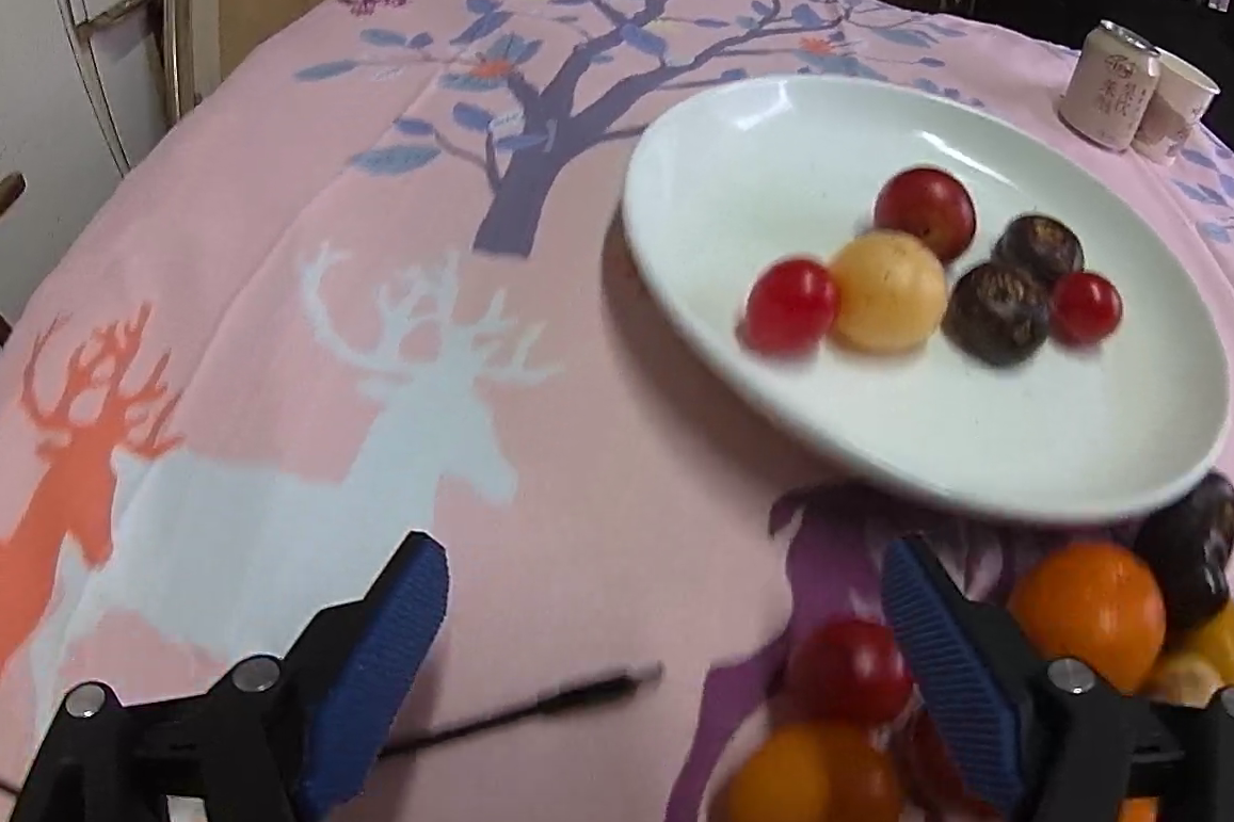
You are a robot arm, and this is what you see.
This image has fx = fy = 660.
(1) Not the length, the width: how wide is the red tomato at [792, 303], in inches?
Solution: Approximately 1.1 in.
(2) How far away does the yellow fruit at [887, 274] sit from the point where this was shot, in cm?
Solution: Approximately 19.9 cm.
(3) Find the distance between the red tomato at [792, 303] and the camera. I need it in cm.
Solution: Approximately 19.3 cm.
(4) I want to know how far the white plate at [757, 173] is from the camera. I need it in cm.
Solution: Approximately 27.6 cm.
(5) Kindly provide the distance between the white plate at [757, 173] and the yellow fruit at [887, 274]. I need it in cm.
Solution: Approximately 10.0 cm.
